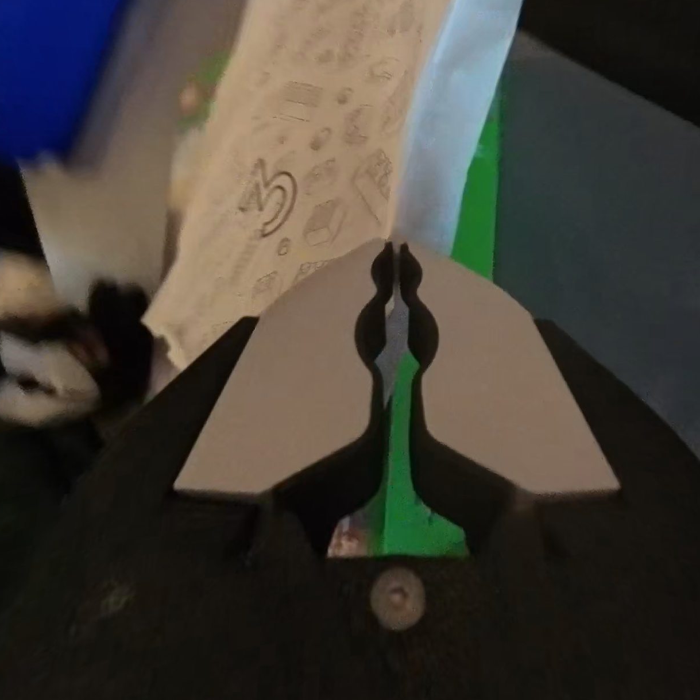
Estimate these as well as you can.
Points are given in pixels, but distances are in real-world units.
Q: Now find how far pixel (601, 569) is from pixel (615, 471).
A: 15 mm.
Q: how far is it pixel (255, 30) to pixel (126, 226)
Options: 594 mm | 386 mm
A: 386 mm
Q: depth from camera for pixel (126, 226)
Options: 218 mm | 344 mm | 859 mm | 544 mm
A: 544 mm
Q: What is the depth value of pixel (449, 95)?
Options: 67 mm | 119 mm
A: 119 mm
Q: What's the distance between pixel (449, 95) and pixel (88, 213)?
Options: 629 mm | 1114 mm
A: 629 mm
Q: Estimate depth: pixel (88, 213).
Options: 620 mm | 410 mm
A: 620 mm
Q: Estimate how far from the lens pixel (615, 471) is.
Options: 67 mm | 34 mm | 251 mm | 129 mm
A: 67 mm
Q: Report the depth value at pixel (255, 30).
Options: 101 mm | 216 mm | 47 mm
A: 216 mm
